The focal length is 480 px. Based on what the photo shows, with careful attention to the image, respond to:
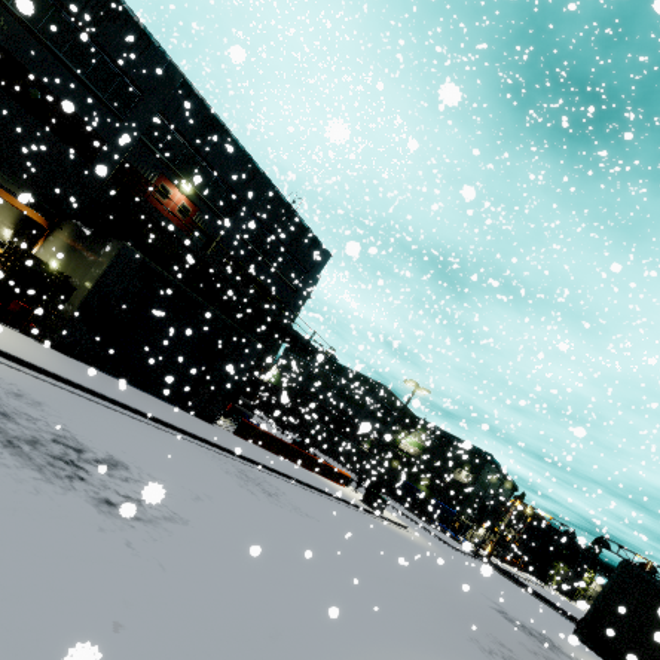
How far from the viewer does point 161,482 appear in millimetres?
11045

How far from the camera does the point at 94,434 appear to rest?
1162 cm

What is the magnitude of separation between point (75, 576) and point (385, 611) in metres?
8.51

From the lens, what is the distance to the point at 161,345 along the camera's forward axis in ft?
72.3

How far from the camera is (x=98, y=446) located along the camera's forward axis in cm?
1092

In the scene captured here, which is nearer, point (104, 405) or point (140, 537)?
point (140, 537)

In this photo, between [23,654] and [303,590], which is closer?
[23,654]

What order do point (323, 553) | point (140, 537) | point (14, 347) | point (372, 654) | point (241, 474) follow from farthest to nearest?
point (241, 474), point (14, 347), point (323, 553), point (372, 654), point (140, 537)

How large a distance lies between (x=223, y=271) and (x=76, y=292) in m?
10.3

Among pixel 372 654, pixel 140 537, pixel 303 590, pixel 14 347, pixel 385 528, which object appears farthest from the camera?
pixel 385 528

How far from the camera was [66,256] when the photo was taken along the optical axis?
21.9 meters

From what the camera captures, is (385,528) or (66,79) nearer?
(66,79)

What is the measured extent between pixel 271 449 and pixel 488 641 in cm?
1652

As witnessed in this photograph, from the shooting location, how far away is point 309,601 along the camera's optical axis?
9097mm

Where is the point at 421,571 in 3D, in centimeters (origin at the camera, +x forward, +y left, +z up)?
(2061, -416, -1104)

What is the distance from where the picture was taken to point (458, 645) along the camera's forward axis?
40.2 ft

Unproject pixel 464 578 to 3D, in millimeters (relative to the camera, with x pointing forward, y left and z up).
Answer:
(27265, -8125, -15102)

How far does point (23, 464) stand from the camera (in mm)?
7674

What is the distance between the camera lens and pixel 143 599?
582cm

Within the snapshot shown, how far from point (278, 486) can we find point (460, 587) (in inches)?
436

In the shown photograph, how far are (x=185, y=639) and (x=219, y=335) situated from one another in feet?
63.3

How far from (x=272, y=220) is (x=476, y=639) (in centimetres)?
2763

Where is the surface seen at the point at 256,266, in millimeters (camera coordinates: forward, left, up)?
(34051, 5133, 4252)
